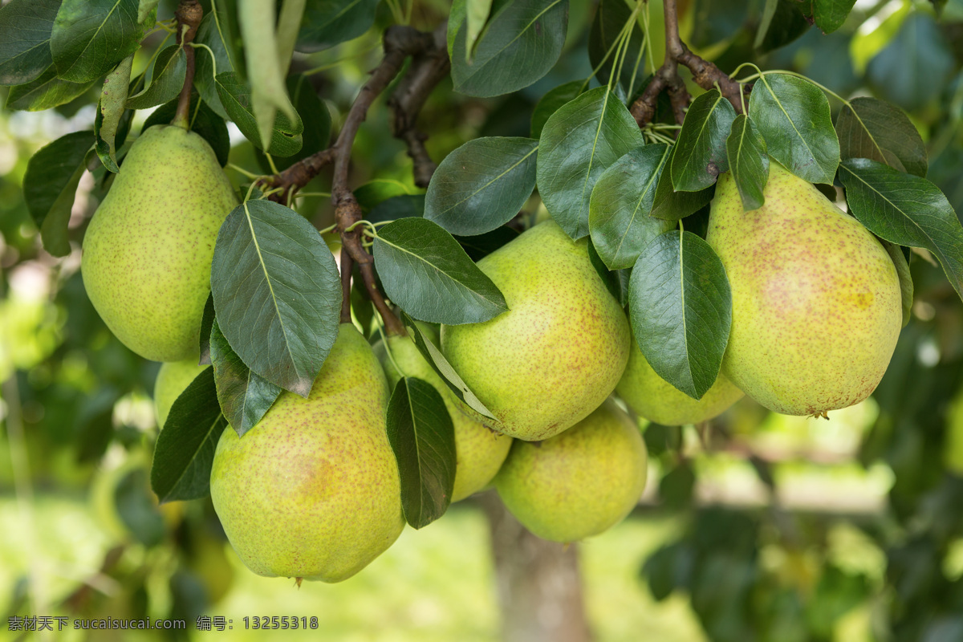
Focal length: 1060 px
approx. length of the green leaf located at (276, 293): 7 cm.
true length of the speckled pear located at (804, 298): 9 cm.
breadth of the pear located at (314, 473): 7 cm.
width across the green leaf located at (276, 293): 5 cm.
